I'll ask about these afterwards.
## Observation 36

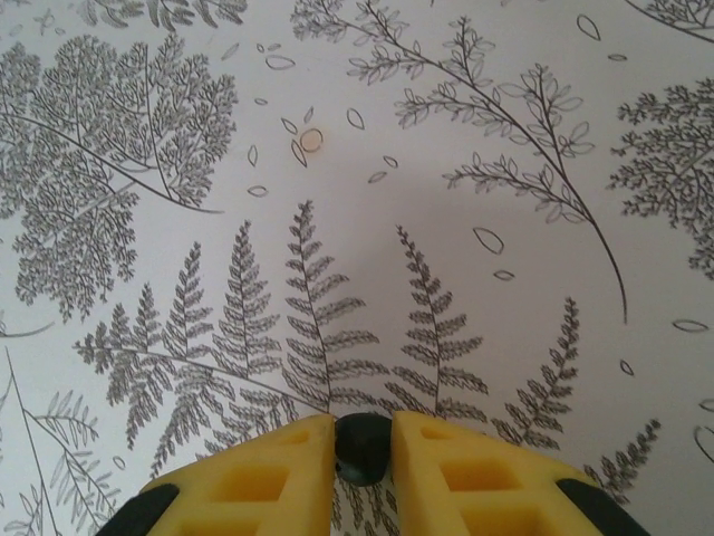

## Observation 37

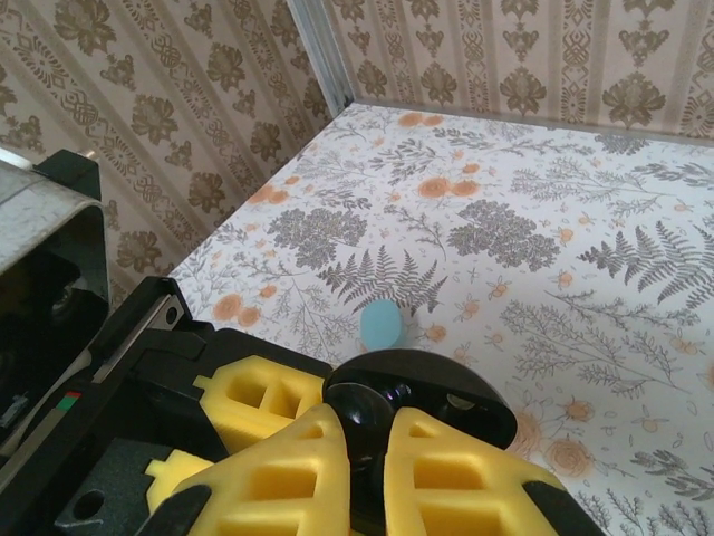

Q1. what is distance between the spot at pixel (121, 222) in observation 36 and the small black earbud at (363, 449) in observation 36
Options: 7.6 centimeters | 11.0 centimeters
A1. 11.0 centimeters

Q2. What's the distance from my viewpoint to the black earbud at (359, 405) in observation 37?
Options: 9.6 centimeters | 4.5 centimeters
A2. 9.6 centimeters

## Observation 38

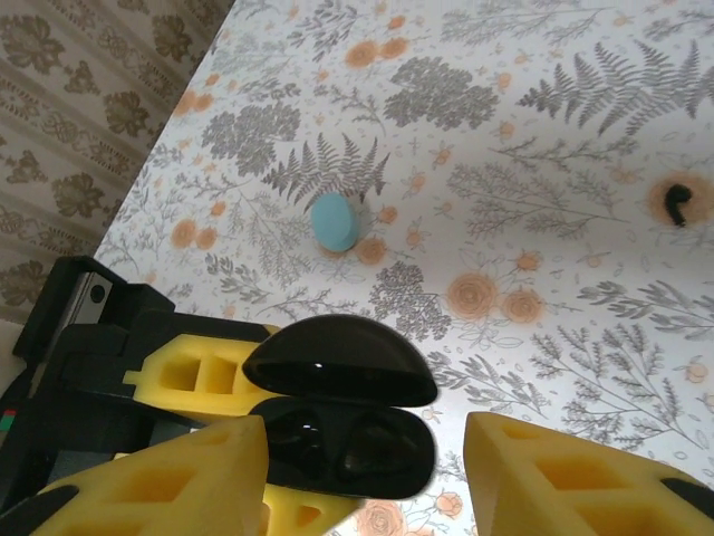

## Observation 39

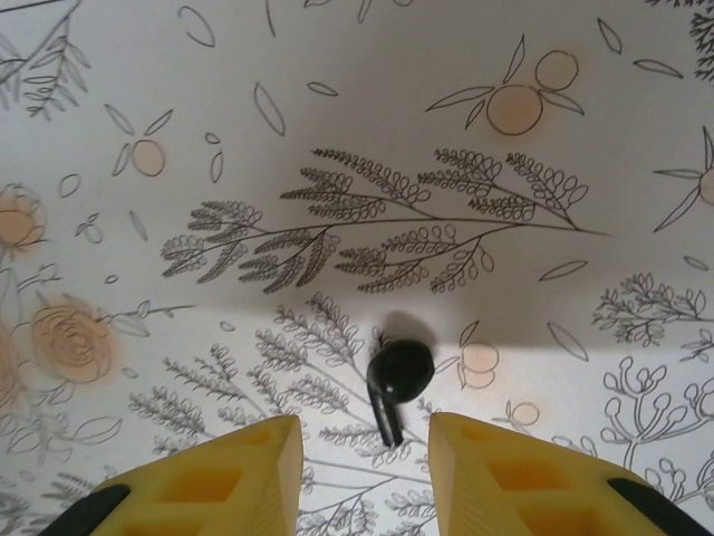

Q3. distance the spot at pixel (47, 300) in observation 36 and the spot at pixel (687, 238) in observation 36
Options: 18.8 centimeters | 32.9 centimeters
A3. 18.8 centimeters

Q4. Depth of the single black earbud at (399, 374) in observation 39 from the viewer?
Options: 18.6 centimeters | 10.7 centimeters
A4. 10.7 centimeters

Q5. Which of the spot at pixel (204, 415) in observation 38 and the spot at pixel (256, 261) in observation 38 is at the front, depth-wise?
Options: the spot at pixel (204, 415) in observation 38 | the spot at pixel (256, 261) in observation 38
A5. the spot at pixel (204, 415) in observation 38

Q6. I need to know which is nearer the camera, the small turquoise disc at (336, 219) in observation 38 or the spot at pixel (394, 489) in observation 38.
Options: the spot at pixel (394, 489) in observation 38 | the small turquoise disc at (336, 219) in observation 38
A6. the spot at pixel (394, 489) in observation 38

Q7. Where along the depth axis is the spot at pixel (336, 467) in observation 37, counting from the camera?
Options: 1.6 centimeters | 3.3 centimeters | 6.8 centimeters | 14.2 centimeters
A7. 6.8 centimeters

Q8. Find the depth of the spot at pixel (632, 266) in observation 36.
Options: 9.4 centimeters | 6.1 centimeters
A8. 9.4 centimeters

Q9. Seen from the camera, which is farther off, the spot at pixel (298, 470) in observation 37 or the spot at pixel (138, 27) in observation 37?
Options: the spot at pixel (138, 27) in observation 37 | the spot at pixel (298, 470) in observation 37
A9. the spot at pixel (138, 27) in observation 37

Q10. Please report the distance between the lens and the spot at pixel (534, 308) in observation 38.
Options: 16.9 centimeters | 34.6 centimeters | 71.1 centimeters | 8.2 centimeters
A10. 34.6 centimeters

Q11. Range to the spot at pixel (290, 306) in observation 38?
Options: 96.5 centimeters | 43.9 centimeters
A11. 43.9 centimeters

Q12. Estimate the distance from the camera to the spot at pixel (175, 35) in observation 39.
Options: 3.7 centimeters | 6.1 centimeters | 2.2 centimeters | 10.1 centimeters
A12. 10.1 centimeters

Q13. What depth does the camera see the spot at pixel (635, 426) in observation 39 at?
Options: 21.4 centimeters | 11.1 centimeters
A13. 11.1 centimeters

